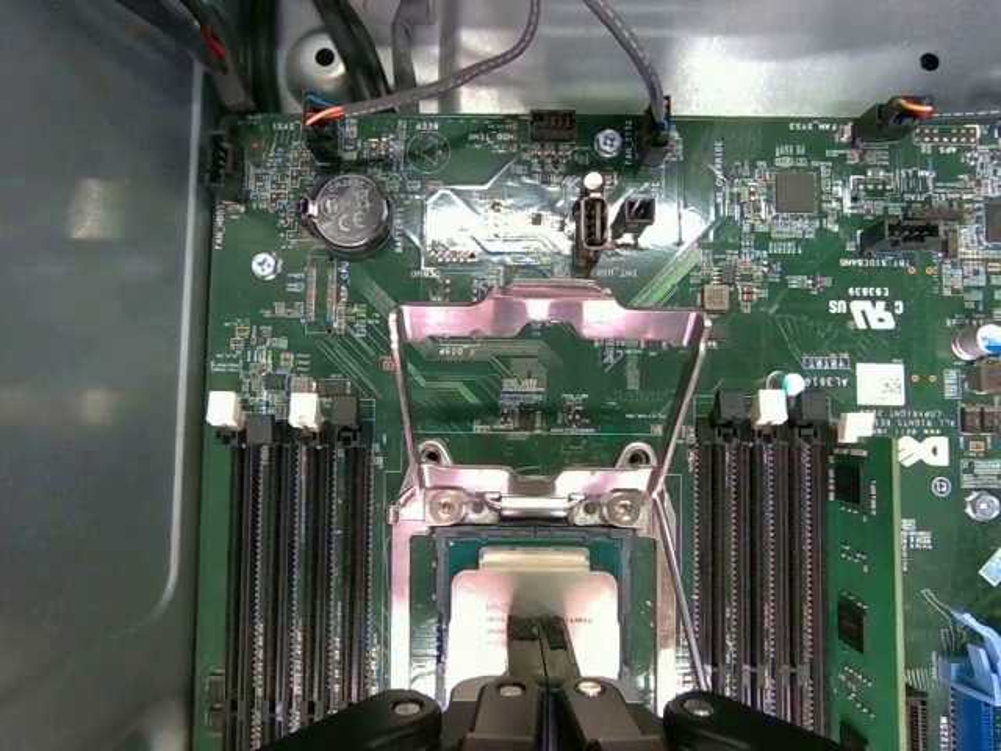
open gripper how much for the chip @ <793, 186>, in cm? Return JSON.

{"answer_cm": 1.1}

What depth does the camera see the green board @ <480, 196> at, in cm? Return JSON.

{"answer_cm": 17.2}

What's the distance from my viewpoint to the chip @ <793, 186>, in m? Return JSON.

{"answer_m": 0.171}

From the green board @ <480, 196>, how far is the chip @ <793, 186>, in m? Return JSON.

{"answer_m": 0.087}

